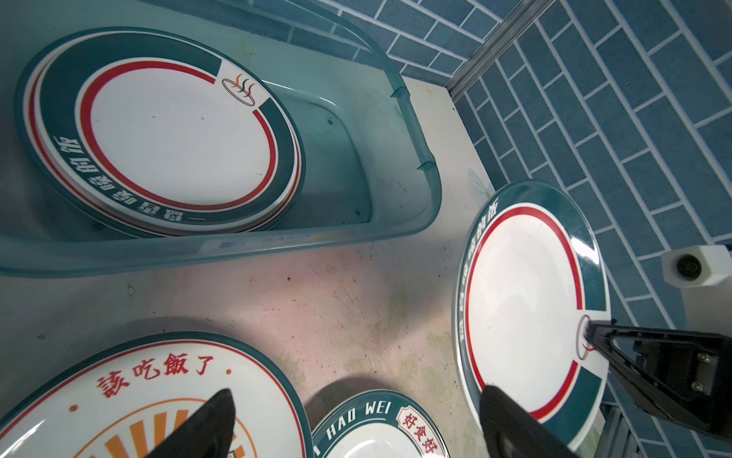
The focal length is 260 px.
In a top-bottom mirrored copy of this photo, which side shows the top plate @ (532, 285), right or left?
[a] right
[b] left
a
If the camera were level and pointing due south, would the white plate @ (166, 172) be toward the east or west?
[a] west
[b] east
b
